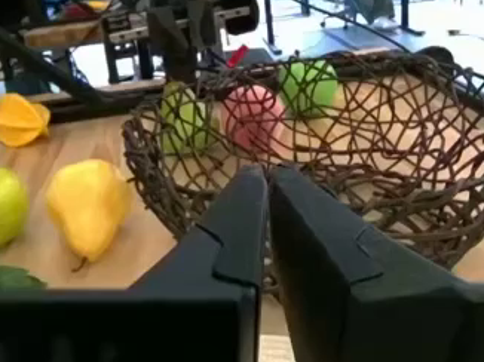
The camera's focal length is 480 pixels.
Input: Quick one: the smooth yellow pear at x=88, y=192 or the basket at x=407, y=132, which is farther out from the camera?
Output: the basket
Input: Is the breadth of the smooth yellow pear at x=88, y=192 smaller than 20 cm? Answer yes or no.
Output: yes
